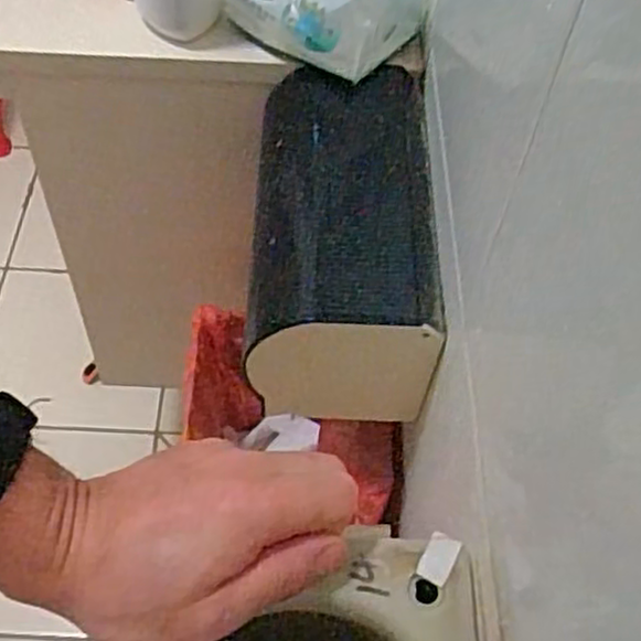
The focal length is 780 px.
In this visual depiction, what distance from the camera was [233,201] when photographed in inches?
27.33

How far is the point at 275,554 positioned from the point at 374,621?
0.194 feet

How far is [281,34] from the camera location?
0.574 meters

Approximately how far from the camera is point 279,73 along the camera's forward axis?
0.583 m

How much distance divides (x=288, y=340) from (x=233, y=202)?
26.9cm

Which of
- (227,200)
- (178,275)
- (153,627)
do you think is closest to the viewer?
(153,627)

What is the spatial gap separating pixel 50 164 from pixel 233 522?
1.540ft

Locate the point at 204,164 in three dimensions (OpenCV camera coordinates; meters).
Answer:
(-0.098, -0.132, 0.657)

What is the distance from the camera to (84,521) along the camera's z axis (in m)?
0.331

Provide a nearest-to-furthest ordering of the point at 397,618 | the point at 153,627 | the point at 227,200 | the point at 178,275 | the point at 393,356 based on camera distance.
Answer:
the point at 153,627
the point at 397,618
the point at 393,356
the point at 227,200
the point at 178,275

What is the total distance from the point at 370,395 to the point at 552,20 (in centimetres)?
30.5

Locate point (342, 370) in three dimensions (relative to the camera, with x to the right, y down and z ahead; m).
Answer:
(0.013, 0.031, 0.483)

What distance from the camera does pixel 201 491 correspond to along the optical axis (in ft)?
1.085

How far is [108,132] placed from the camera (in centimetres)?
63.4

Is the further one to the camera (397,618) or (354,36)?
(354,36)

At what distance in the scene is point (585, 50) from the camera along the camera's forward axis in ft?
1.928

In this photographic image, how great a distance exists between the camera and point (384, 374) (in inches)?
19.07

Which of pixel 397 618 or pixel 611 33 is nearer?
pixel 397 618

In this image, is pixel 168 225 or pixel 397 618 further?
pixel 168 225

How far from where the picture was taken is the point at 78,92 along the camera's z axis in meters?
0.600

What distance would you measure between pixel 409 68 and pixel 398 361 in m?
0.238

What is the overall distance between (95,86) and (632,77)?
1.337ft

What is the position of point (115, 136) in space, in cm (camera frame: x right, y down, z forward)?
(-17.0, -15.2, 63.6)
